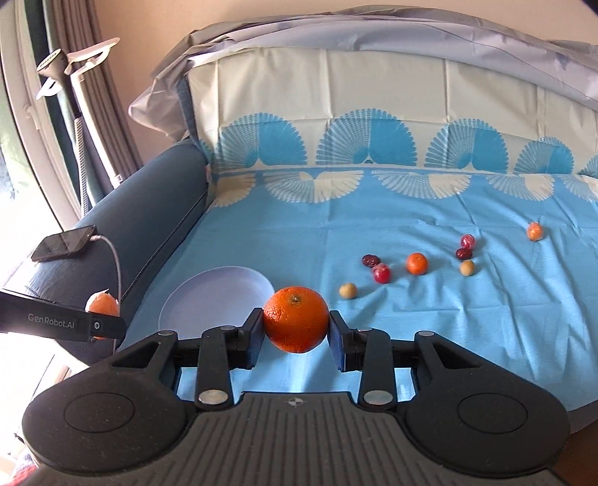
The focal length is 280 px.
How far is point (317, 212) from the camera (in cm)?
63.8
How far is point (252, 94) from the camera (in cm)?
67.8
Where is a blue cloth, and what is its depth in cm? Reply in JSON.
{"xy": [526, 311], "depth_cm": 32.6}
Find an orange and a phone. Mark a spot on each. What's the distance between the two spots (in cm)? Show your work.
Orange: pixel (295, 314), depth: about 12.7 cm
Phone: pixel (61, 245), depth: about 38.4 cm
Offset in the image plane: about 44.1 cm
Depth offset = 38.4 - 12.7 = 25.7 cm
Distance = sqrt(offset in the image plane^2 + depth offset^2) = sqrt(44.1^2 + 25.7^2) = 51.0 cm
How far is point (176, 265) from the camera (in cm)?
54.4
